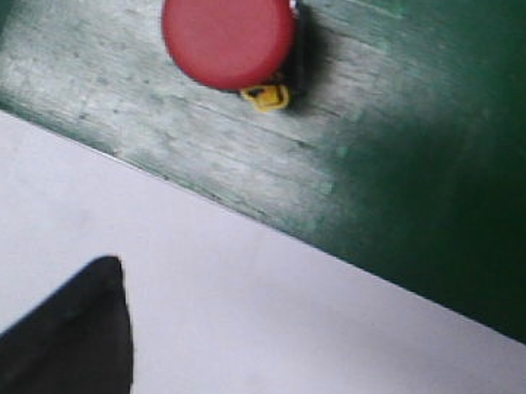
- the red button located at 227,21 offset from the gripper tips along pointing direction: 0.093 m
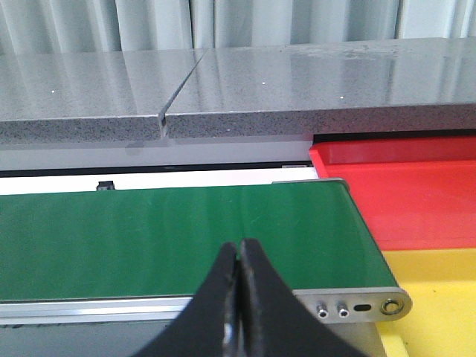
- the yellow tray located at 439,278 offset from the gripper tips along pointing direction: 0.186 m
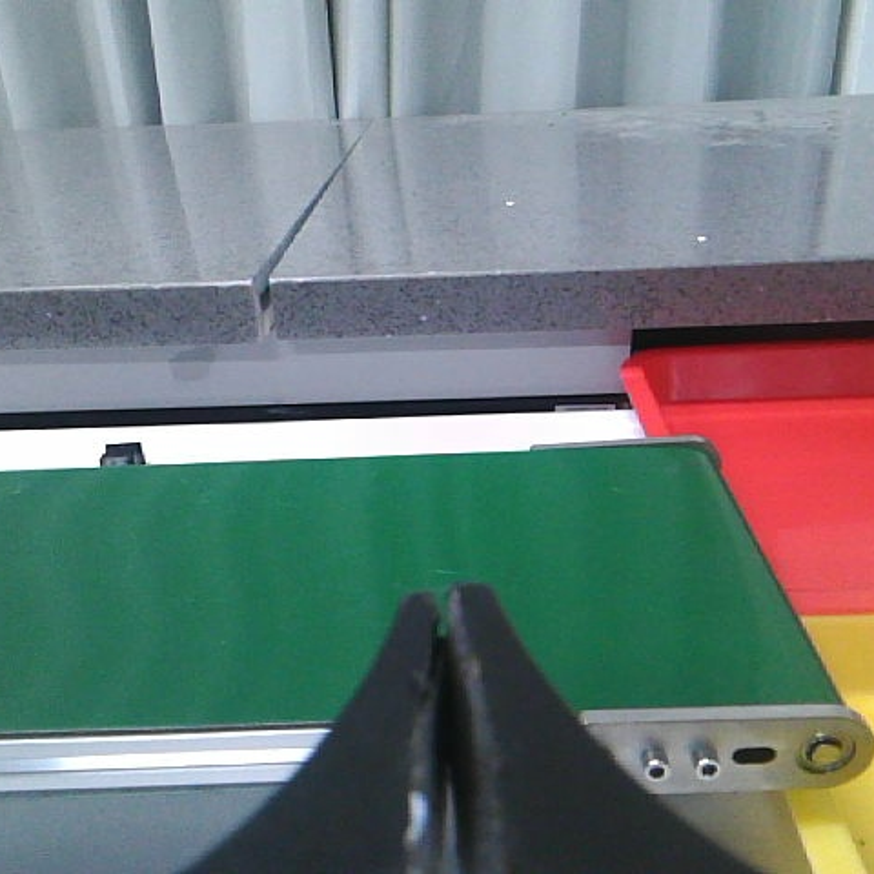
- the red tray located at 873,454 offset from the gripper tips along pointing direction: 0.362 m
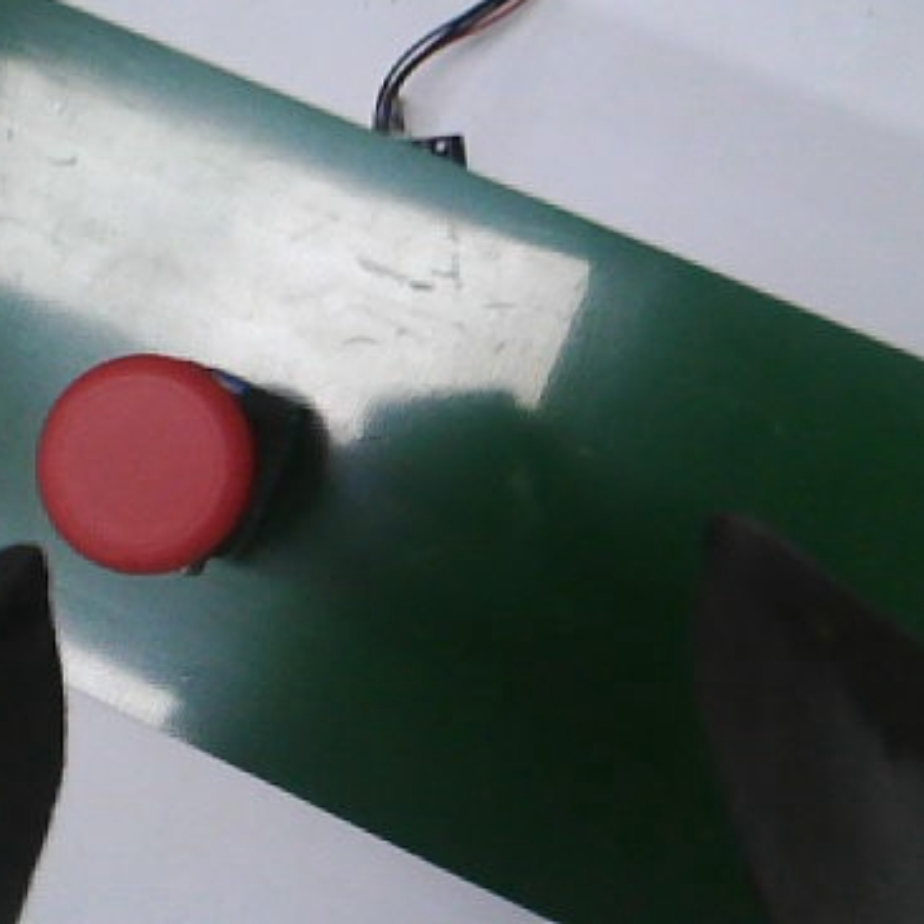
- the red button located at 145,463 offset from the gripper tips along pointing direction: 0.061 m
